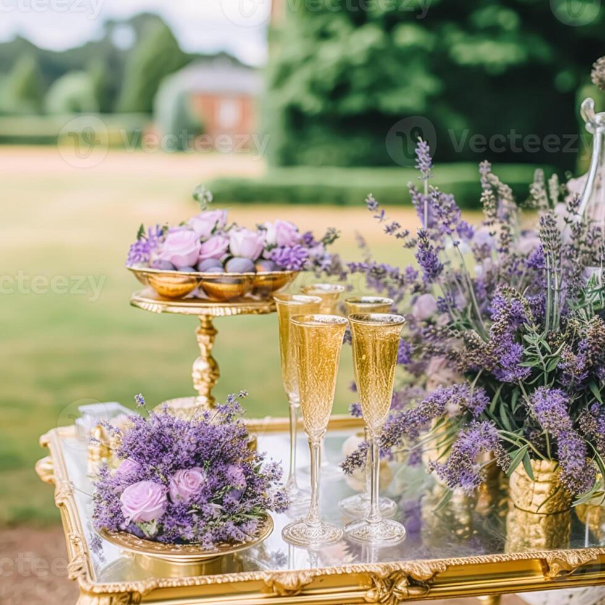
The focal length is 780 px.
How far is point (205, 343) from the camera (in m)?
1.502
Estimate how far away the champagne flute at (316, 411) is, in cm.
109.8
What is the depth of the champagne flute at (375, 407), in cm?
112.5
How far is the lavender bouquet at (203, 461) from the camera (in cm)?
109.4
